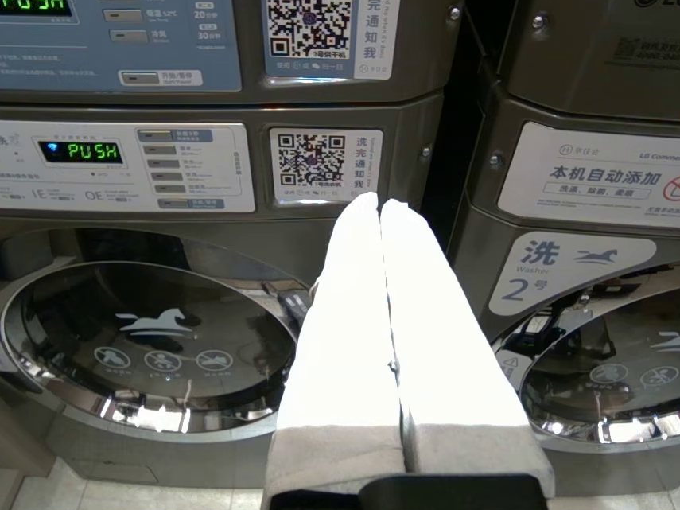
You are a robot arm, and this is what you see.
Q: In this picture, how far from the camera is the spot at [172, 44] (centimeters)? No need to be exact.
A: Approximately 39 centimeters.
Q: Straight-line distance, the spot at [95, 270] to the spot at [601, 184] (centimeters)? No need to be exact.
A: Approximately 56 centimeters.
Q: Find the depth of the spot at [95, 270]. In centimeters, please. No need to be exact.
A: Approximately 62 centimeters.
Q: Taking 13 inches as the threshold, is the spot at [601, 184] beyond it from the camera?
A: Yes.
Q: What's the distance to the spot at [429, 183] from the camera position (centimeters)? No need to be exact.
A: Approximately 61 centimeters.
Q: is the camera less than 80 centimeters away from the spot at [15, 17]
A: Yes.
